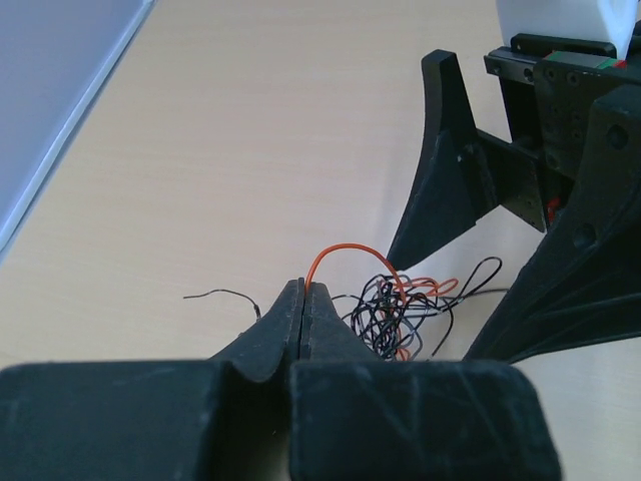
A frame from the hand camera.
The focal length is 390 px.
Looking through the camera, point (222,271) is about 0.39m away.
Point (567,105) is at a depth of 0.14m.
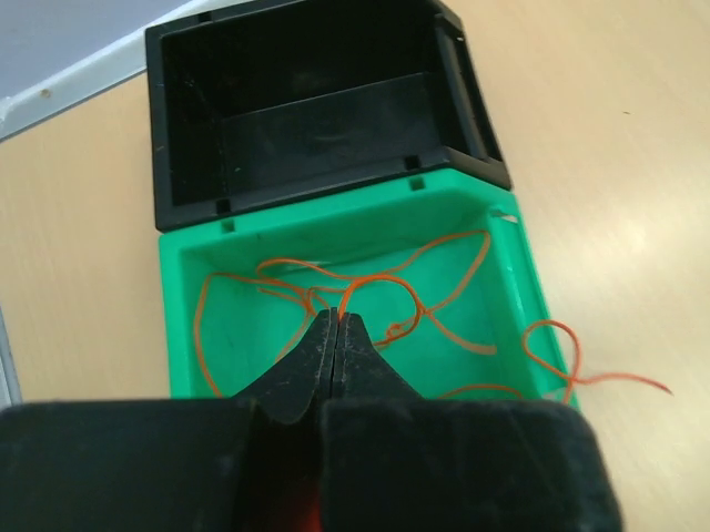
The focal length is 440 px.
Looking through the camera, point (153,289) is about 0.28m away.
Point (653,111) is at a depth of 0.27m.
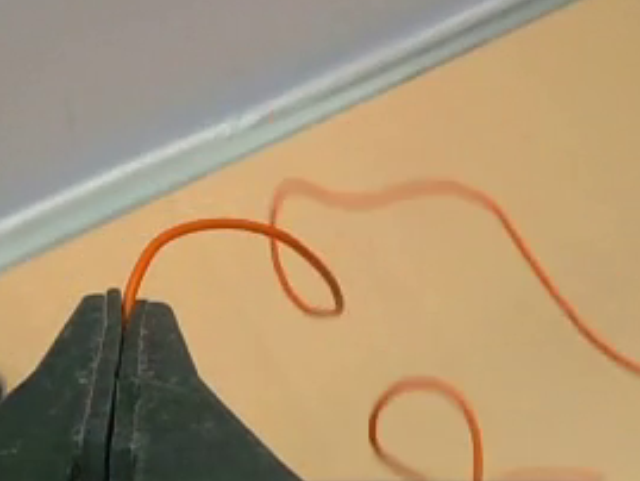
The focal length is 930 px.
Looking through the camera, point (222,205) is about 0.64m away.
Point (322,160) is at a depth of 0.66m.
